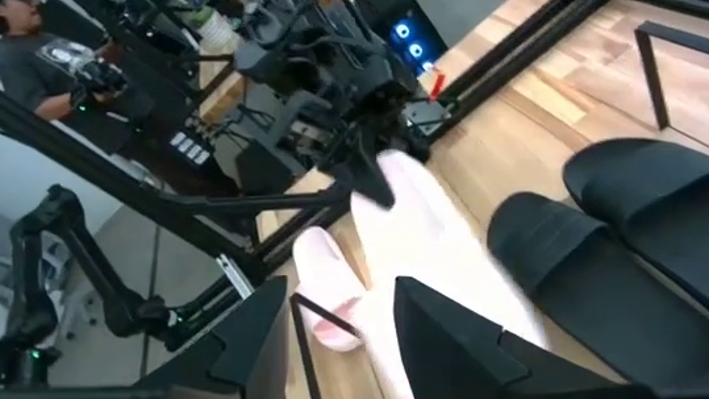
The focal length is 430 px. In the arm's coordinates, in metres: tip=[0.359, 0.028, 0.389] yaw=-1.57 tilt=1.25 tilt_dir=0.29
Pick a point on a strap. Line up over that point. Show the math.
Strap: pixel (662, 169)
Going straight down, the gripper lands: below the image
Gap right in the image ≈ 0.126 m
Gap up in the image ≈ 0.216 m
Image right, in the arm's axes = (cos(yaw), sin(yaw)) = (cos(-1.57), sin(-1.57)) = (0.001, -1.000)
Image up, in the arm's axes = (-sin(yaw), cos(yaw)) = (1.000, 0.001)
Move = gap right · image right + gap up · image up = 0.126 · (0.001, -1.000) + 0.216 · (1.000, 0.001) = (0.216, -0.126) m
New position = tip + move = (0.359, 0.028) + (0.216, -0.126) = (0.575, -0.098) m
Length of the move = √(0.216² + (-0.126)²) = 0.250 m
Lined up already (within 0.02 m)? 0.250 ≥ 0.02, so no
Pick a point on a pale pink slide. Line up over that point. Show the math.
Pale pink slide: pixel (408, 228)
Going straight down, the gripper lands: below the image
Gap right in the image ≈ -0.048 m
Gap up in the image ≈ 0.160 m
Image right, in the arm's axes = (cos(yaw), sin(yaw)) = (cos(-1.57), sin(-1.57)) = (0.001, -1.000)
Image up, in the arm's axes = (-sin(yaw), cos(yaw)) = (1.000, 0.001)
Move = gap right · image right + gap up · image up = -0.048 · (0.001, -1.000) + 0.160 · (1.000, 0.001) = (0.160, 0.048) m
New position = tip + move = (0.359, 0.028) + (0.160, 0.048) = (0.519, 0.076) m
Length of the move = √(0.160² + 0.048²) = 0.167 m
Lined up already (within 0.02 m)? 0.167 ≥ 0.02, so no
